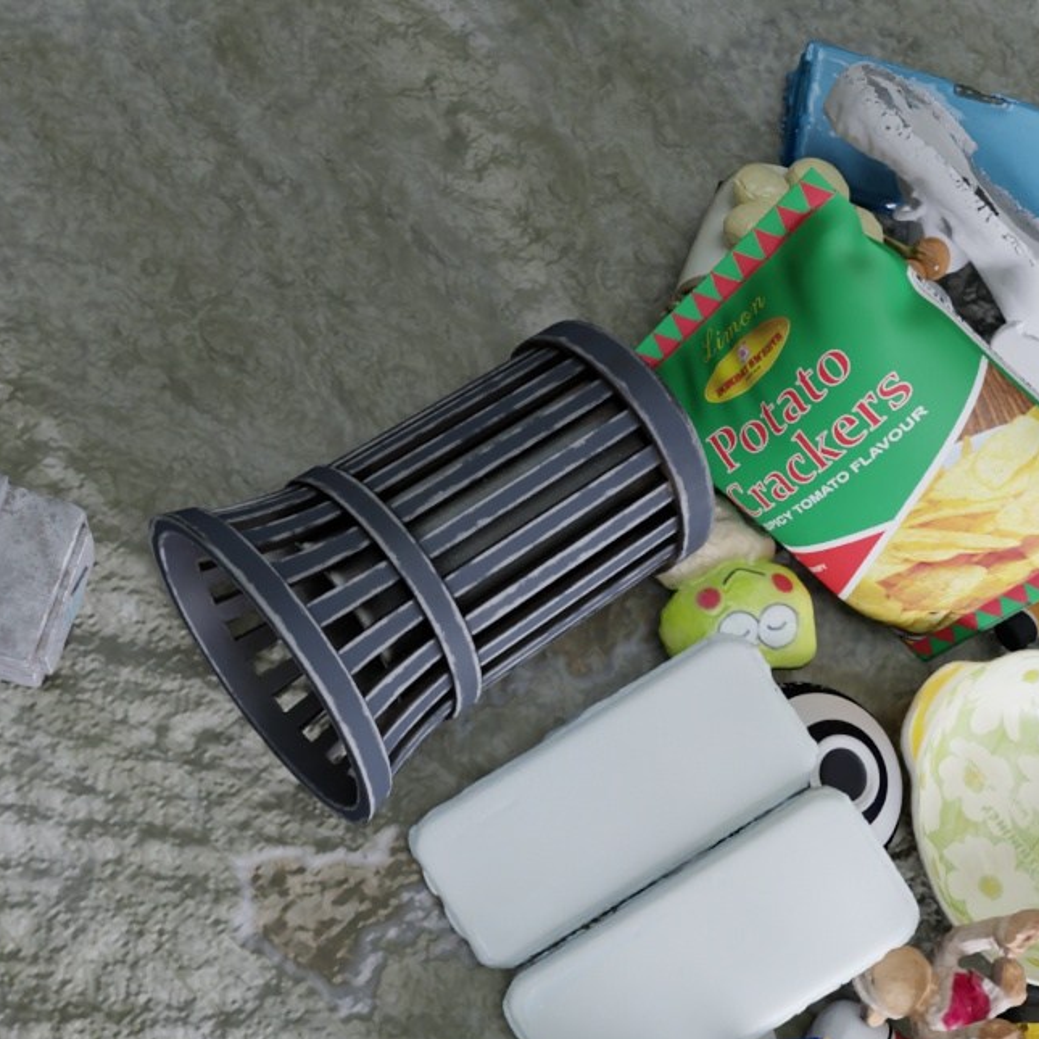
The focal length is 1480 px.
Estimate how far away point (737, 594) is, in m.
0.801
